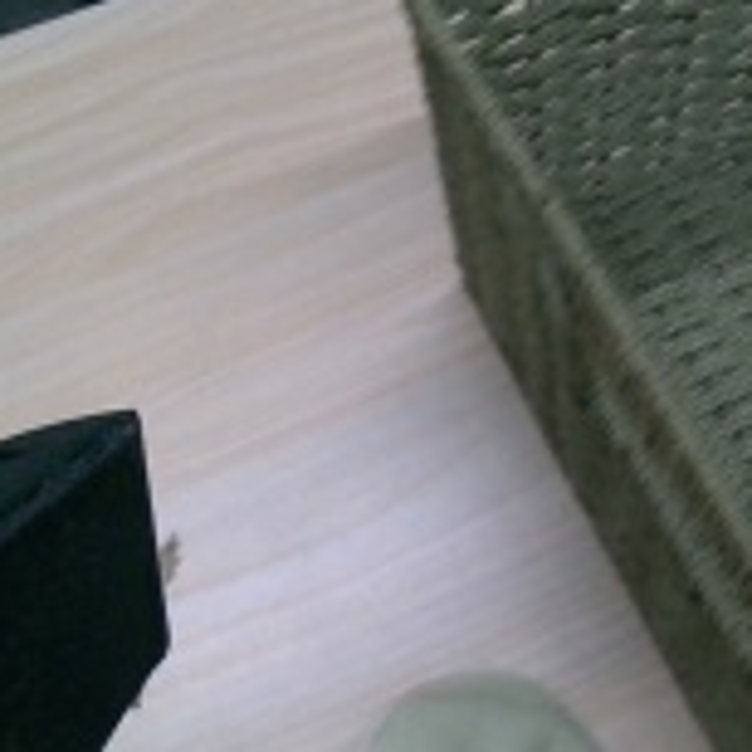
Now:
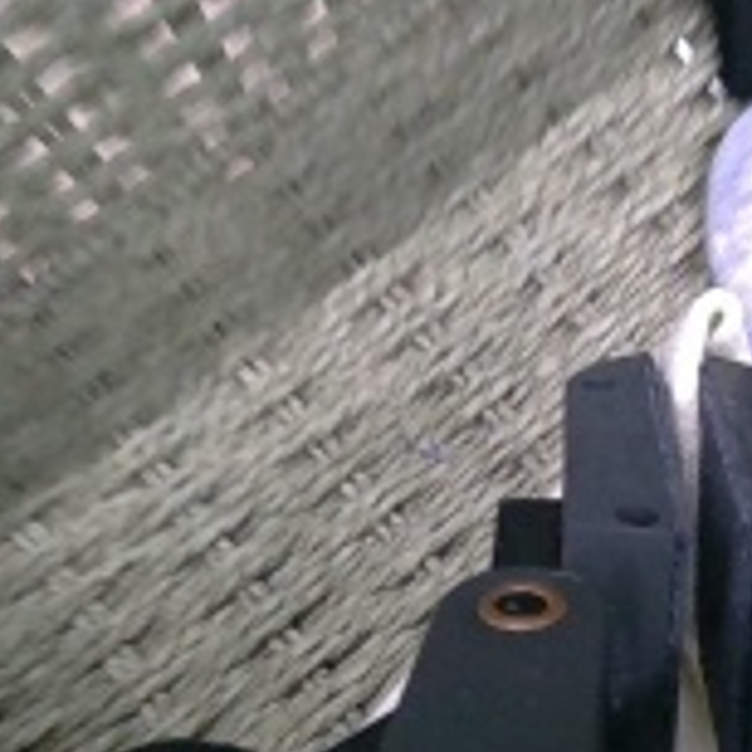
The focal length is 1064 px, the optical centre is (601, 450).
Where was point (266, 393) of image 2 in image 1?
[735, 280]
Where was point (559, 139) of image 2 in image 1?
out of view
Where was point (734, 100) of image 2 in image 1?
out of view
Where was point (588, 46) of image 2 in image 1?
out of view
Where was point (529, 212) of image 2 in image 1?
out of view
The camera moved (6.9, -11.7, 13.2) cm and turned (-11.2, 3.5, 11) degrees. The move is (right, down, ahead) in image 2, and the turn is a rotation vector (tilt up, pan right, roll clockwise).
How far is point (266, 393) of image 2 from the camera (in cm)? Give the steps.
Match in image 1: (735, 280)
Lens distortion: small
Corrected for the turn = (735, 280) rotated by (11.2, -3.5, -11) degrees = (618, 42)
Parallax in x = 618 - 266 = 352 px
Pixels from centre = 618 - 601 = 17 px
Depth = (focal length · move right - pixels from centre · move ahead) / parallax = (1064 · 6.9 - 17 · 13.2) / 352 = (7341.6 - 224.4) / 352 = 7117.2 / 352 = 20.2 cm
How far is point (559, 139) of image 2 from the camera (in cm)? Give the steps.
Match in image 1: out of view, so can't triangulate
Depth ≈ 21.3 cm
